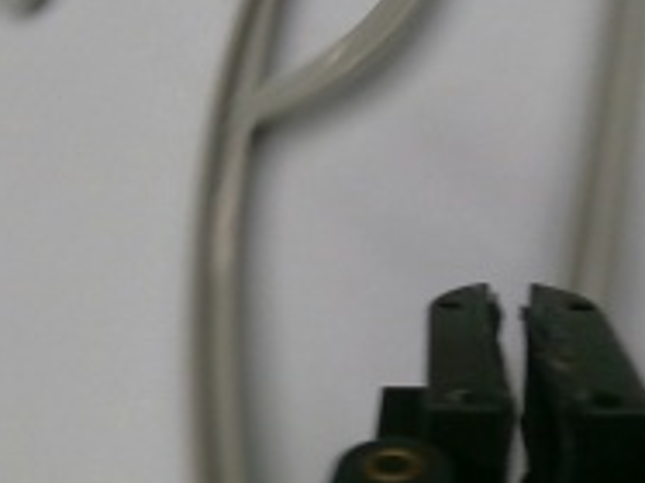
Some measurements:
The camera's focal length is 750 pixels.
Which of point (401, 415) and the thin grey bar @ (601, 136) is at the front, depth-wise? point (401, 415)
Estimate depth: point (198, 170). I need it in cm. 19.7
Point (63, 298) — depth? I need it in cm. 18.6
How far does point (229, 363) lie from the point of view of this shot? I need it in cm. 17.1
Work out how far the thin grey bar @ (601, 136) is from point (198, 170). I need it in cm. 10.2
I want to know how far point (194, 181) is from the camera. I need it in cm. 19.6
